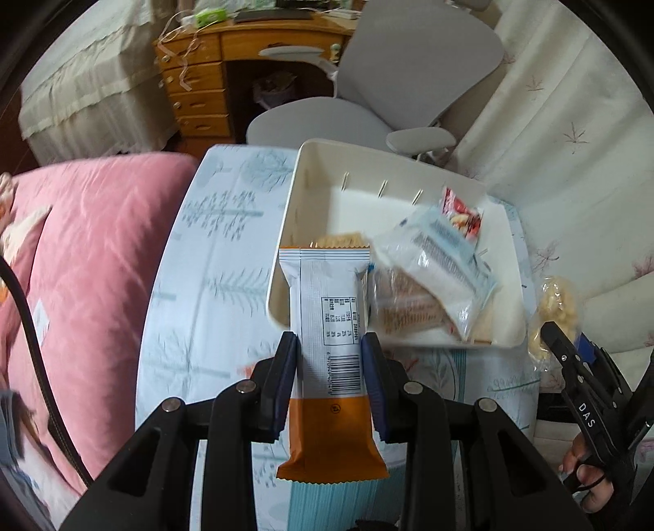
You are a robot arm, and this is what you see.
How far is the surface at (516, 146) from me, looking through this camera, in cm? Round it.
33 cm from the camera.
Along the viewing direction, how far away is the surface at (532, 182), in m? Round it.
About 0.36 m from the camera.
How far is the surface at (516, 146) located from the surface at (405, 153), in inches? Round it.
Around 9 in, point to point.
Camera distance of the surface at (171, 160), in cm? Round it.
52 cm or so.
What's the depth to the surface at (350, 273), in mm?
124 mm.
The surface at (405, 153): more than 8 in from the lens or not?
yes
